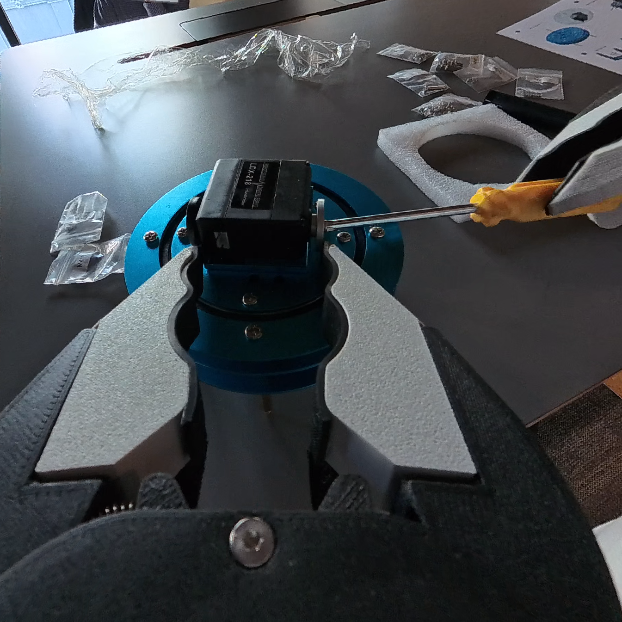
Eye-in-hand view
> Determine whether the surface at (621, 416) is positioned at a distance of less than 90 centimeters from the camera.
Nope.
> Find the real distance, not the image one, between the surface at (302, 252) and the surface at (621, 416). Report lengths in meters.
1.664 meters.
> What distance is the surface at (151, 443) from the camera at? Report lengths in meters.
0.066 meters.
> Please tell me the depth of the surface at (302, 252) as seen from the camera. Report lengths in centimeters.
14.0 centimeters.
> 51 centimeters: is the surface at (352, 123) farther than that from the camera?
Nope.
